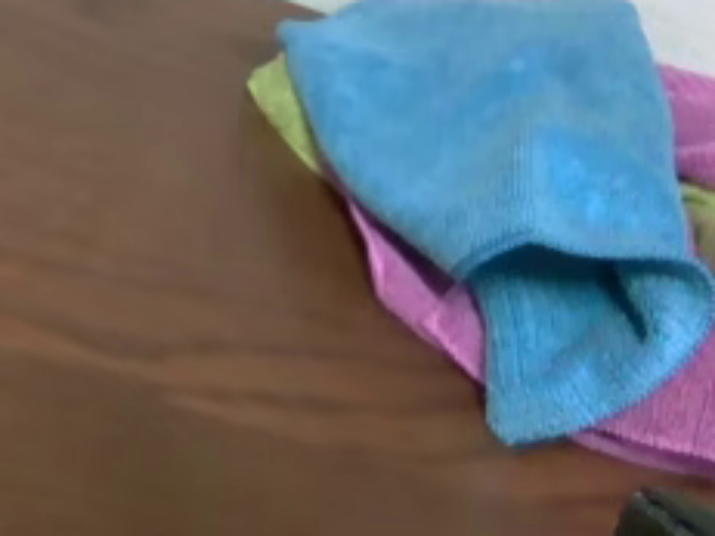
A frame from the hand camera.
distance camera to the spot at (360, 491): 342 mm.
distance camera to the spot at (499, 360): 396 mm.
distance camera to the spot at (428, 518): 347 mm.
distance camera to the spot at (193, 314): 366 mm.
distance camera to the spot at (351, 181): 436 mm.
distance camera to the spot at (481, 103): 458 mm.
